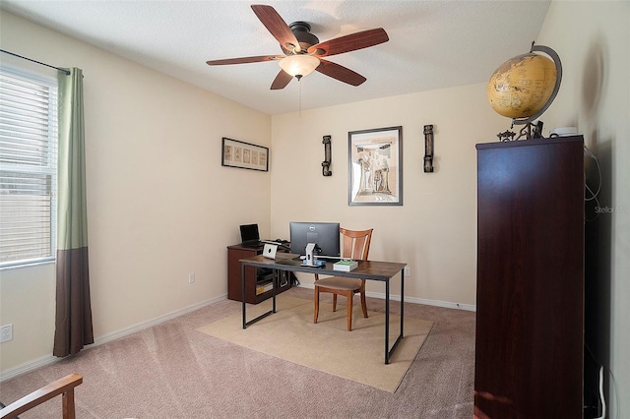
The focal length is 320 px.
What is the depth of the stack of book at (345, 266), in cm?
265.2
